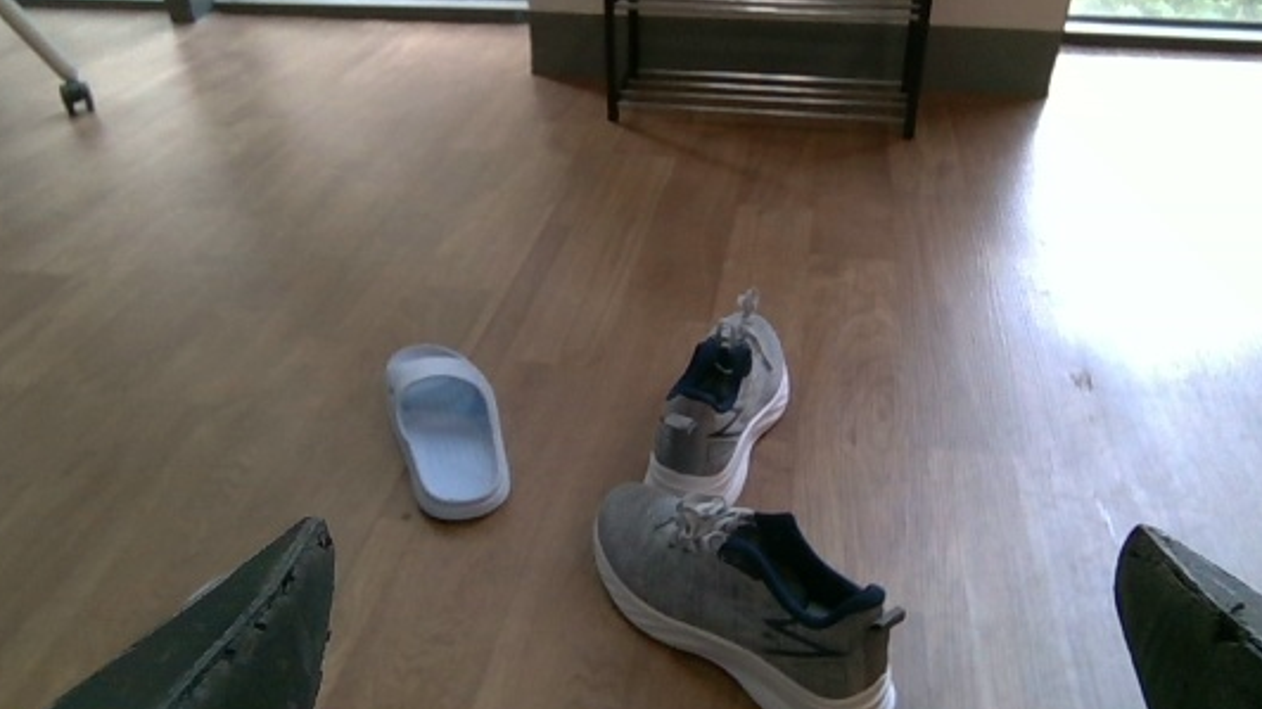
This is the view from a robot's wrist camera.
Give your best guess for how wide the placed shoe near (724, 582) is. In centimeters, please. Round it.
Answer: 10
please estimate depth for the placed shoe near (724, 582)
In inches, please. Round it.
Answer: 25
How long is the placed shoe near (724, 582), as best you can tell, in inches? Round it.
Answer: 10
